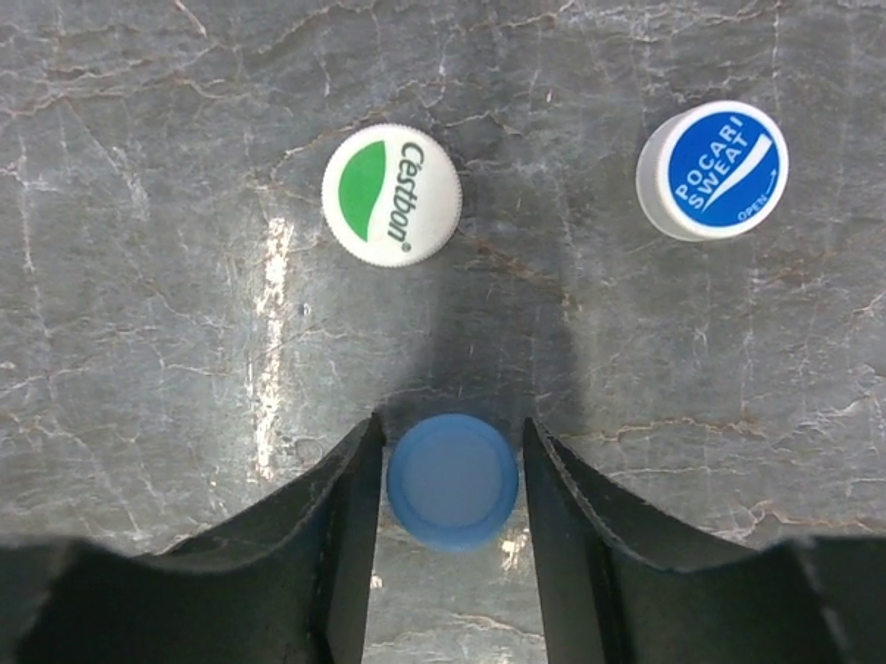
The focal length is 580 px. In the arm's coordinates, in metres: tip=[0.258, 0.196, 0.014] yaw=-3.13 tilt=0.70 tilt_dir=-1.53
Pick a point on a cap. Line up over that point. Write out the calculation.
Cap: at (391, 190)
Spot straight below the gripper: (454, 433)
Offset right in the picture ≈ -0.013 m
Offset up in the picture ≈ 0.060 m
Picture right, in the arm's axes = (cos(yaw), sin(yaw)) = (cos(-3.13), sin(-3.13)) = (-1.000, -0.012)
Picture up, in the arm's axes = (-sin(yaw), cos(yaw)) = (0.012, -1.000)
Move = offset right × picture right + offset up × picture up = -0.013 × (-1.000, -0.012) + 0.060 × (0.012, -1.000) = (0.014, -0.060) m
Goal = tip + move = (0.258, 0.196) + (0.014, -0.060) = (0.272, 0.136) m
Length of the move = √(0.014² + (-0.060)²) = 0.062 m
Lined up to begin with (within 0.02 m)? 0.062 ≥ 0.02, so no
